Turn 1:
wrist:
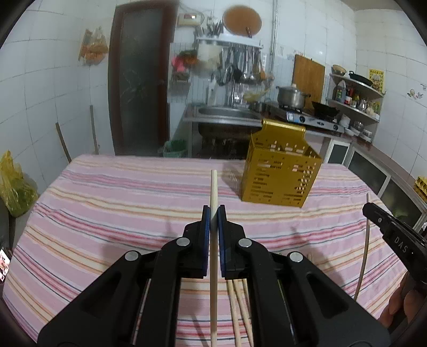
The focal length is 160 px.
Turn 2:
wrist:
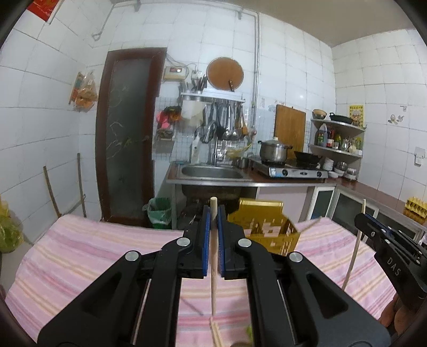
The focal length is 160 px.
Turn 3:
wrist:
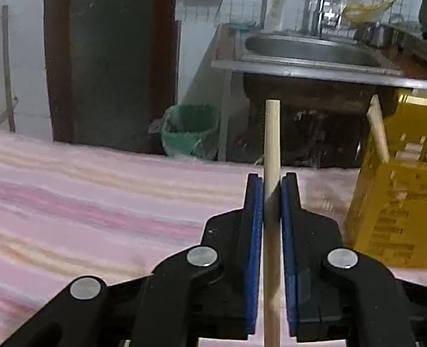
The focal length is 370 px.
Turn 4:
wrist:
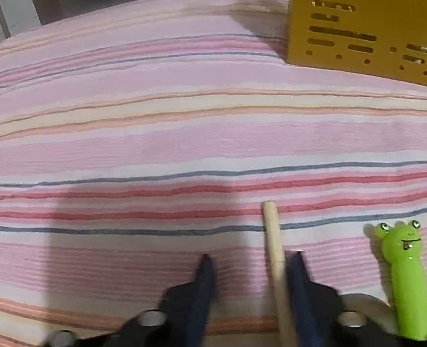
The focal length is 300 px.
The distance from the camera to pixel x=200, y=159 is 16 cm.
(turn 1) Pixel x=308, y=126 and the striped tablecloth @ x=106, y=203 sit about 136 cm from each other.
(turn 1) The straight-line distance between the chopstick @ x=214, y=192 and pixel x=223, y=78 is 134 cm.
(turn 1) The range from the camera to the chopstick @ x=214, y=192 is 13 cm.
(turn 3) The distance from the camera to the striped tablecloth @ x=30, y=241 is 35 cm.
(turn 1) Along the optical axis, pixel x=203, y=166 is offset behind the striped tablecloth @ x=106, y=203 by 16 cm.
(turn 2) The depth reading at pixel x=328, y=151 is 174 cm.
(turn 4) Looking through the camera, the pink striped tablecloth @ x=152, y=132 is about 17 cm away.
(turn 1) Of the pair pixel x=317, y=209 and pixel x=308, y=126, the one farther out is pixel x=308, y=126.
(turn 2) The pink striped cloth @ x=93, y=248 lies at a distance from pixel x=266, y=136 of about 169 cm.
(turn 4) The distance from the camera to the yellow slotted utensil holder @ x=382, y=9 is 16 cm.
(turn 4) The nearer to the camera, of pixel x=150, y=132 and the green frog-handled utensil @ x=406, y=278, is the green frog-handled utensil @ x=406, y=278.
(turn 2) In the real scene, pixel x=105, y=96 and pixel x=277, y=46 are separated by 199 cm, point to point.
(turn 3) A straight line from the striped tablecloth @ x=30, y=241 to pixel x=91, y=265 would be 7 cm long.
